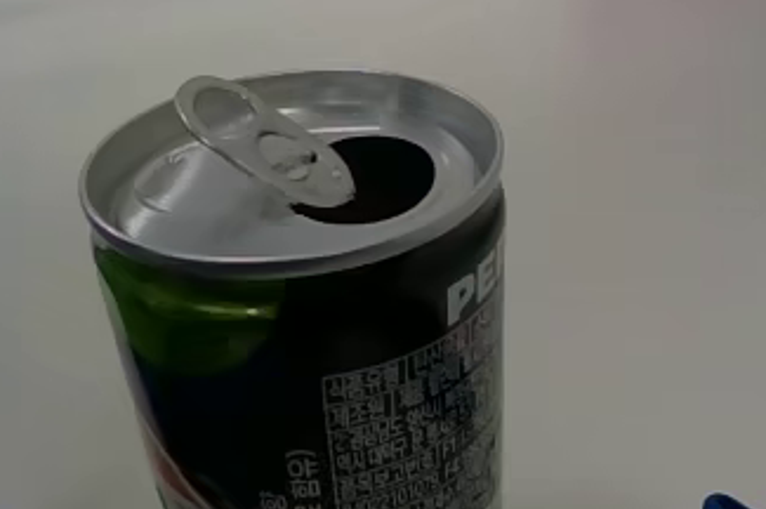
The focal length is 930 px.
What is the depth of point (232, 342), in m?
0.100
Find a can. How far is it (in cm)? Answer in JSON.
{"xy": [295, 415], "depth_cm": 10.4}
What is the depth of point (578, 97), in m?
0.372
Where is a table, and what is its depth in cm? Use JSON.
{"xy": [78, 5], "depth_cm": 53.5}
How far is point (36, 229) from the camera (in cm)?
31.5
